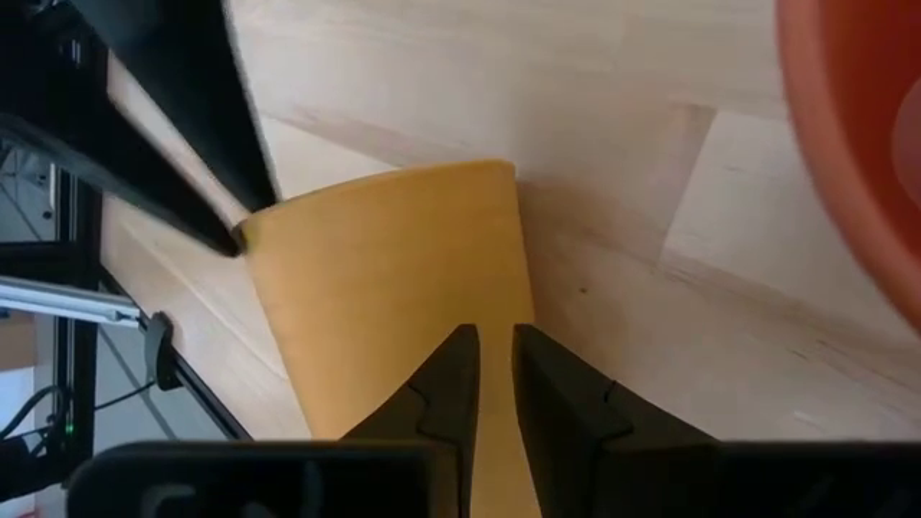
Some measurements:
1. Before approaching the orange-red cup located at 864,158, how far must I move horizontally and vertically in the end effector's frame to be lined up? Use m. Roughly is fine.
right 0.08 m, then up 0.04 m
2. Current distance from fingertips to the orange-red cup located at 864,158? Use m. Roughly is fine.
~0.09 m
